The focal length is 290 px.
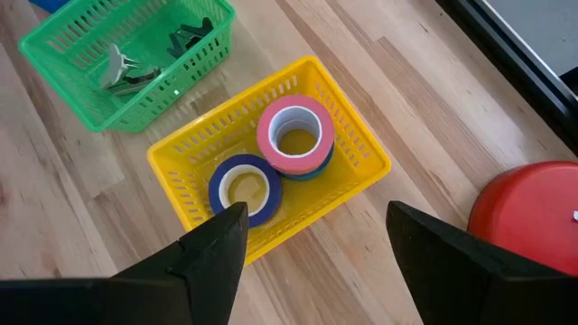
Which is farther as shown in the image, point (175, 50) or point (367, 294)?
point (175, 50)

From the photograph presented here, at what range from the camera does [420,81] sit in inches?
11.38

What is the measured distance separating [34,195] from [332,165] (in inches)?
11.18

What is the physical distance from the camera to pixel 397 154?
0.28 m

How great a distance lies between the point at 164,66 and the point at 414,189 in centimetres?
27.3

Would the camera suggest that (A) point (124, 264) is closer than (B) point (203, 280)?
No

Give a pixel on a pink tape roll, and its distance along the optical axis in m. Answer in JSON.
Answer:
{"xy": [295, 135], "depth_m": 0.273}

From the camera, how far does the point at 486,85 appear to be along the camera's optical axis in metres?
0.29

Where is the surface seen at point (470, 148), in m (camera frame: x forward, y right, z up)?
(0.274, 0.167, 0.015)

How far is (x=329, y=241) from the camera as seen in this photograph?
260 mm

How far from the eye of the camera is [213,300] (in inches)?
2.85

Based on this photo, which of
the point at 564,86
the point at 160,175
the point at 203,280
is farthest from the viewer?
the point at 564,86

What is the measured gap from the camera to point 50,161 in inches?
11.05

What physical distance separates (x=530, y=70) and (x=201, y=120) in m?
0.30

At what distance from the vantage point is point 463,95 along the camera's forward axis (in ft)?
0.94

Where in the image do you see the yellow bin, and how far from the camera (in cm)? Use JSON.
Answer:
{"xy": [370, 153], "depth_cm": 22.7}

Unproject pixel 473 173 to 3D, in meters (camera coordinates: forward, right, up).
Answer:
(0.269, 0.168, -0.009)

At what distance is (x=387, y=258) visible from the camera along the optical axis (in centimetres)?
25.6

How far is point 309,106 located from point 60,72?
0.22m
